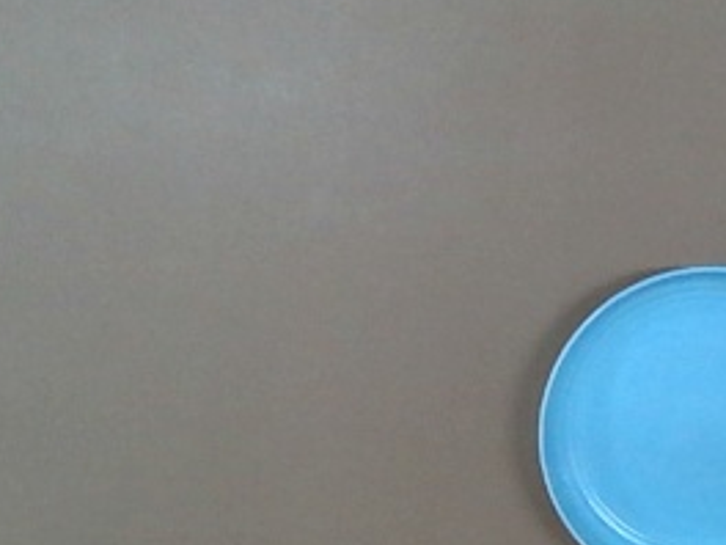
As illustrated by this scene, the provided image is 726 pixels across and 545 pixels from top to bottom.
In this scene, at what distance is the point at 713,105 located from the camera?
0.60 m

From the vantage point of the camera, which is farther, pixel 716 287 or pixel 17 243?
pixel 17 243

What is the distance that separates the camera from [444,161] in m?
0.63

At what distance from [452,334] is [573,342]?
0.250 ft

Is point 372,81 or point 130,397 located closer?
point 372,81

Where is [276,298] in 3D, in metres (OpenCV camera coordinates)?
(-0.049, 0.016, 0.655)

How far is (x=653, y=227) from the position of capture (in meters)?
0.61

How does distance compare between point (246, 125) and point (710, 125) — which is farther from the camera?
point (246, 125)

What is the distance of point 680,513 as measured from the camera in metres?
0.61

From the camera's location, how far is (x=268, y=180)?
648 mm

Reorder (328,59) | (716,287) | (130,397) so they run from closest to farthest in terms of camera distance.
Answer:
(716,287) → (328,59) → (130,397)

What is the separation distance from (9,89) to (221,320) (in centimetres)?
18.4

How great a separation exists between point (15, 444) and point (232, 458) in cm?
13.4

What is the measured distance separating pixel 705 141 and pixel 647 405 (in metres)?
0.16

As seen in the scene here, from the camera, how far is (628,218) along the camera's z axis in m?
0.61

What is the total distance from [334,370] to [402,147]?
14.0 cm

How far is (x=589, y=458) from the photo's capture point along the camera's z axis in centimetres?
61.7

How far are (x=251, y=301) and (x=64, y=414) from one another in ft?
0.45

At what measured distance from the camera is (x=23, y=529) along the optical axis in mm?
698

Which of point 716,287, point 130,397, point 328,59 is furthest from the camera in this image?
point 130,397

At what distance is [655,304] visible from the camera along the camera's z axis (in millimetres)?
603

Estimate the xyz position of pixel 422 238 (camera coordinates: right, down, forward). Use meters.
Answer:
(0.037, -0.020, 0.636)

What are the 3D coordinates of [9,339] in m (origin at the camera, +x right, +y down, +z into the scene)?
(-0.210, 0.041, 0.687)
